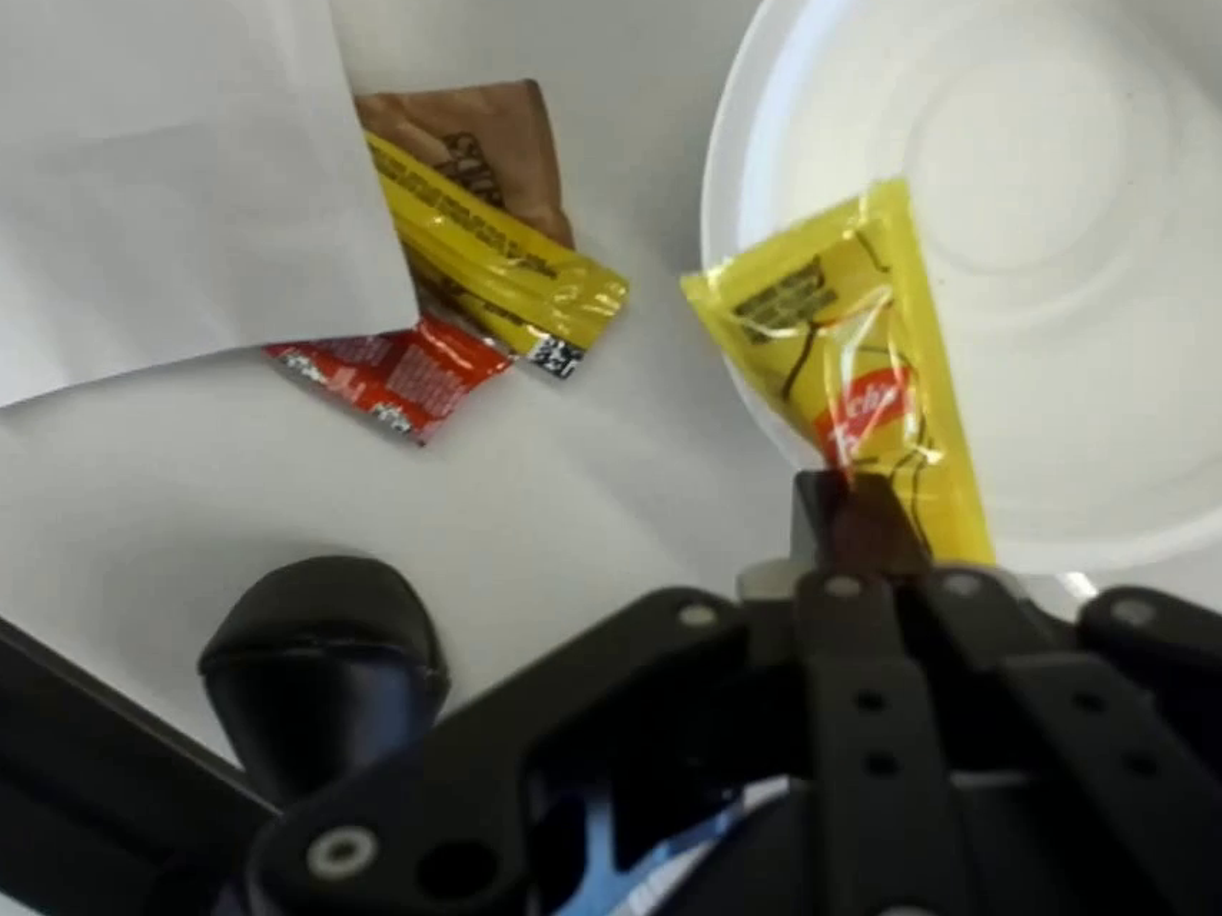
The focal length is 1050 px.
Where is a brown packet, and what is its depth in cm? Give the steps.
Pixel: (471, 128)
Edge pixels: (457, 183), (520, 81)
Apparent size = sqrt((520 - 457)**2 + (183 - 81)**2) = 120 px
Actual size ~ 2.6 cm
Depth = focal length * actual size / apparent size = 1050 * 2.6 / 120 = 22.8 cm
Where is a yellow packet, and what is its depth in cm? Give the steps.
Pixel: (541, 296)
Edge pixels: (448, 301), (500, 210)
Apparent size = sqrt((500 - 448)**2 + (301 - 210)**2) = 105 px
Actual size ~ 2.4 cm
Depth = focal length * actual size / apparent size = 1050 * 2.4 / 105 = 24.0 cm
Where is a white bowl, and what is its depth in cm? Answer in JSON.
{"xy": [1176, 82], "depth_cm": 23.8}
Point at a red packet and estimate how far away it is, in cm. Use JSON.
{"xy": [401, 375], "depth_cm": 24.4}
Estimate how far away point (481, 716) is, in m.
0.102
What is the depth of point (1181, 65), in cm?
23.7
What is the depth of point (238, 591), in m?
0.279
